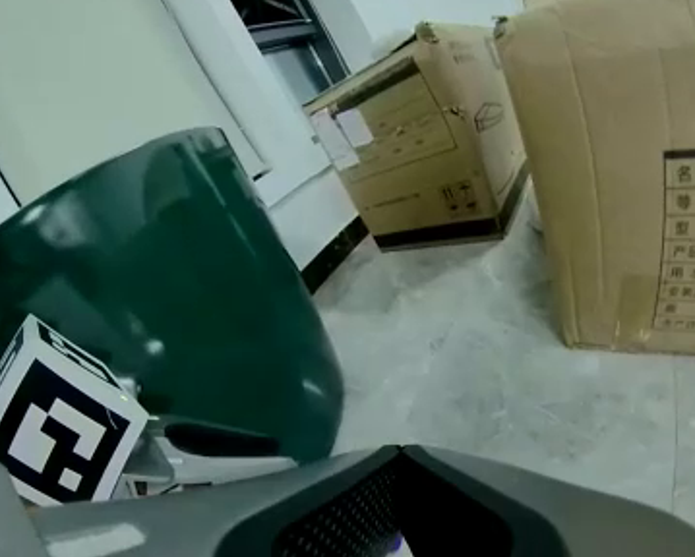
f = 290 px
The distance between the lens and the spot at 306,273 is 1074 millimetres.
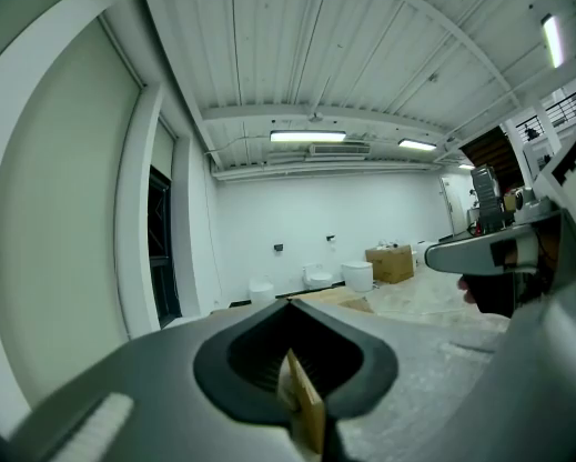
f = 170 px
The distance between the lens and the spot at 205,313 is 1728 millimetres.
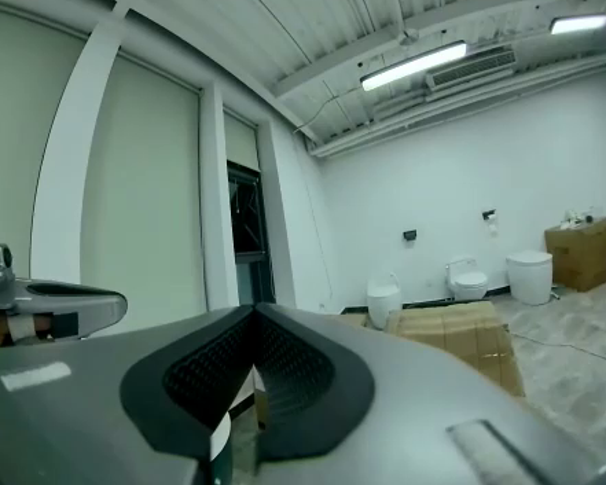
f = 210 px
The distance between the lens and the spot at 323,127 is 2932 millimetres.
